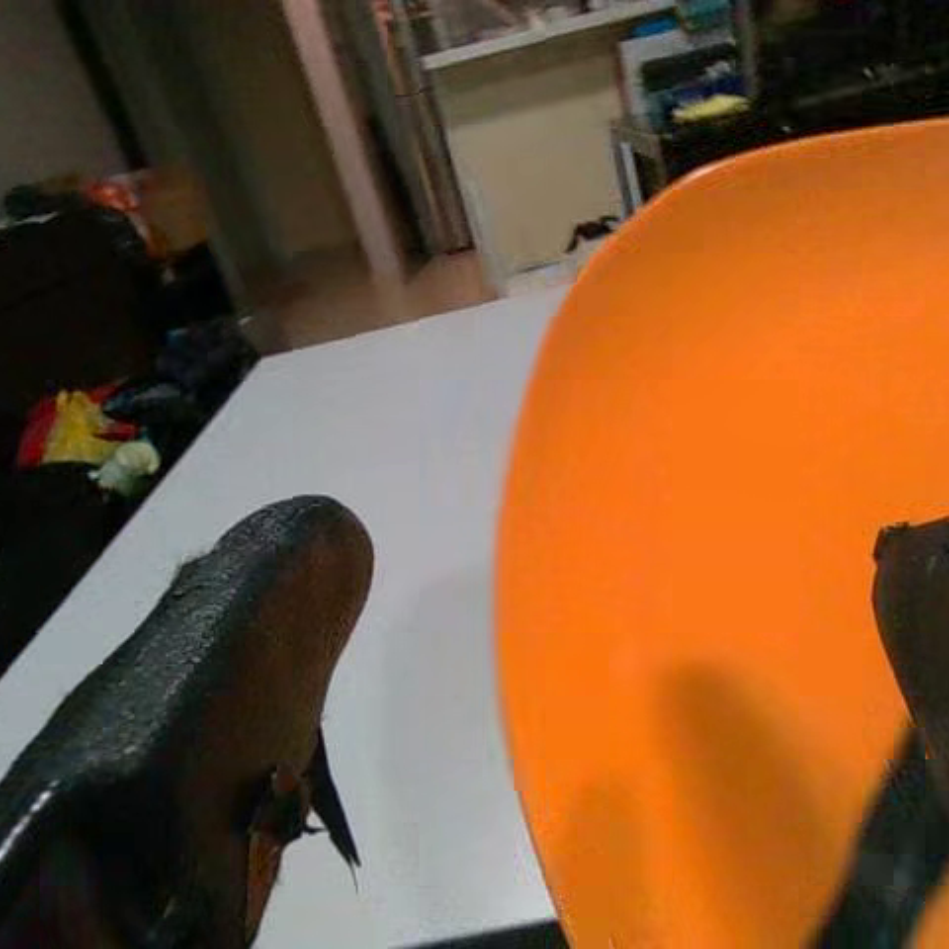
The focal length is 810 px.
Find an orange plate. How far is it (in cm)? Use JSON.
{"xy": [689, 683], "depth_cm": 15.8}
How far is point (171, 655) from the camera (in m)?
0.065
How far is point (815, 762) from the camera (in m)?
0.146
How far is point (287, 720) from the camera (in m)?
0.077
